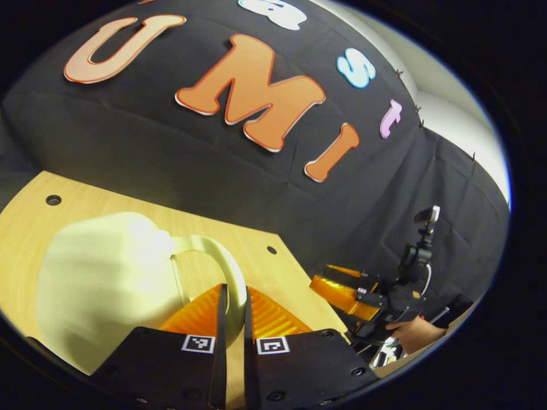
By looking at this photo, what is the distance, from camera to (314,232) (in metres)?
0.869

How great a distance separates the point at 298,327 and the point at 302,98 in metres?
0.593

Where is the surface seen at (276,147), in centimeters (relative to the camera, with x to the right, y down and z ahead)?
(1.4, -21.2, 56.7)

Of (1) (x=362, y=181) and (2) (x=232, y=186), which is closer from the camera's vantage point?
(2) (x=232, y=186)

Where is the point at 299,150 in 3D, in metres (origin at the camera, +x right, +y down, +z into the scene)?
(0.099, -0.214, 0.612)

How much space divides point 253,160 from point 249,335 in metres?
0.566

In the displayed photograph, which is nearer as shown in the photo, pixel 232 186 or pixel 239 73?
pixel 239 73

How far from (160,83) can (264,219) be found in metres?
0.710

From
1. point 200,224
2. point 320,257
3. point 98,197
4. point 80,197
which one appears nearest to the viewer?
point 80,197

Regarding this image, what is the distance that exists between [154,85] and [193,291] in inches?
24.37

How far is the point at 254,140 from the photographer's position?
1.717 ft

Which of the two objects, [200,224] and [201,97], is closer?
[201,97]

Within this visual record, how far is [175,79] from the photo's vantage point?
0.987 ft

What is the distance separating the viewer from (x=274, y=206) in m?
0.775

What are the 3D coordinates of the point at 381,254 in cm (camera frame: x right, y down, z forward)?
(63.6, 30.8, 88.0)

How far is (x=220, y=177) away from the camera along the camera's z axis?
1.897 feet

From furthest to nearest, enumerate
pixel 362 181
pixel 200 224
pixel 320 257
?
pixel 320 257 > pixel 362 181 > pixel 200 224

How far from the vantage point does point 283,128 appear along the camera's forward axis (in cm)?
52.6

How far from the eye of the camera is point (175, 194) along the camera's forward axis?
0.560 metres

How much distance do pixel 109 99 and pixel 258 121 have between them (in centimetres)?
43.8

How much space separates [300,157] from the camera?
63.5cm

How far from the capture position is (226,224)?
759 mm

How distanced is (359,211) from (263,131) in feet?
2.018
